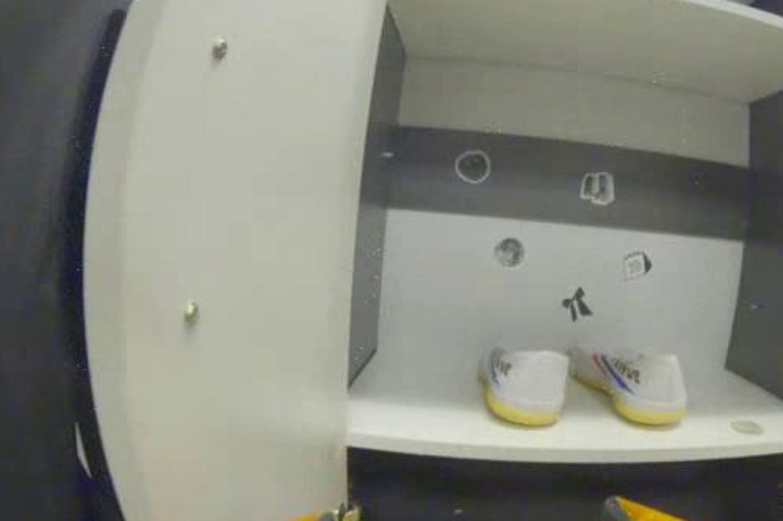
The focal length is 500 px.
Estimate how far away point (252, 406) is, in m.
0.218
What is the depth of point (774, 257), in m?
0.561
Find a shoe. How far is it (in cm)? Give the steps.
Position in the image: (525, 374)
Endpoints: (485, 385), (565, 390)
Span in the image = √((565 − 485)² + (390 − 385)²) = 80 px
Actual span ≈ 7.4 cm
Depth = focal length × actual span / span in the image = 500 × 7.4 / 80 = 46.2 cm
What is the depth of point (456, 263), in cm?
65.8
